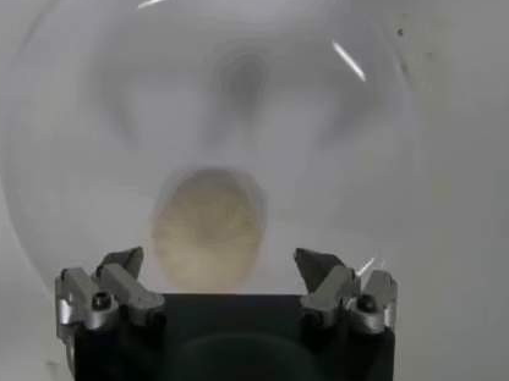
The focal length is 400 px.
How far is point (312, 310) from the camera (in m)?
0.148
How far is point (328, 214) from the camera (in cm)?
32.4
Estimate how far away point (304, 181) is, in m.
0.324
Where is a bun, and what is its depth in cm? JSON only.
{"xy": [206, 228], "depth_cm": 31.9}
